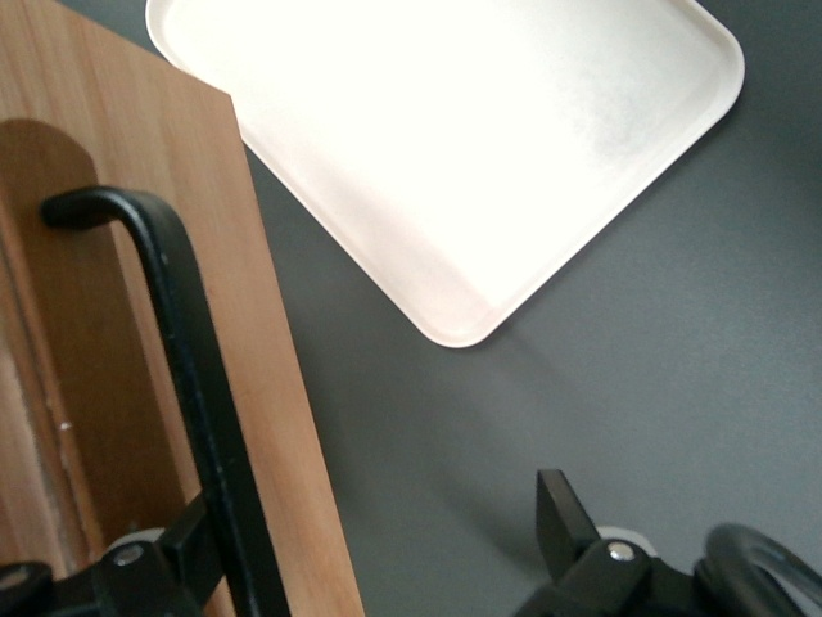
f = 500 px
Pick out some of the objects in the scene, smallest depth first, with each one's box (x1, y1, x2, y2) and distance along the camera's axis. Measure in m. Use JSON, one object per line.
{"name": "wooden cabinet", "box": [0, 0, 362, 616], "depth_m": 0.129}
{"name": "white tray", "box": [146, 0, 744, 347], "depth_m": 0.357}

